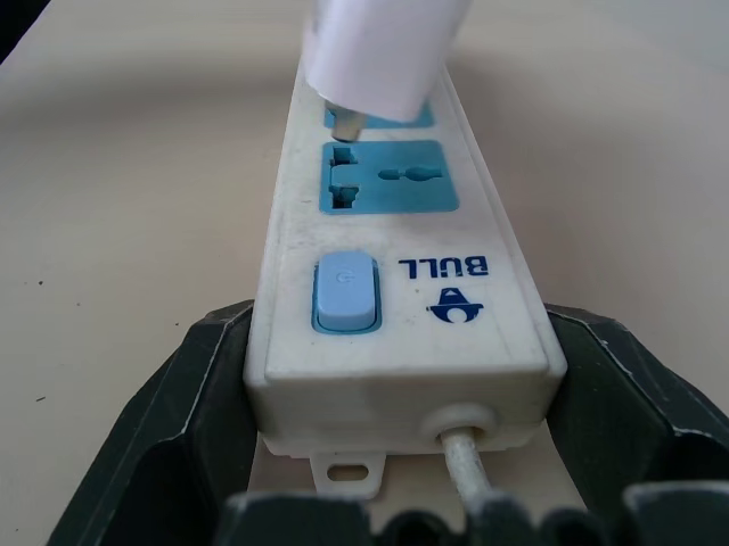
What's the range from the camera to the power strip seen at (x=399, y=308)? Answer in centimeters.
About 8.2 cm.

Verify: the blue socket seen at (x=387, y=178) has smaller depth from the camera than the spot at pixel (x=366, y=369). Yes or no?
no

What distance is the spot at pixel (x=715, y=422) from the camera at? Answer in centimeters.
Somewhere near 5.9 cm.

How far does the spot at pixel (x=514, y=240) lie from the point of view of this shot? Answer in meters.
The camera is 0.094 m from the spot at pixel (x=514, y=240).

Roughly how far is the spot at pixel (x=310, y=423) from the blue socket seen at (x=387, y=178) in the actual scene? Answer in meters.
0.063 m or so.

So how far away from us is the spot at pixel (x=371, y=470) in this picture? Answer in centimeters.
Somewhere near 9.3 cm.

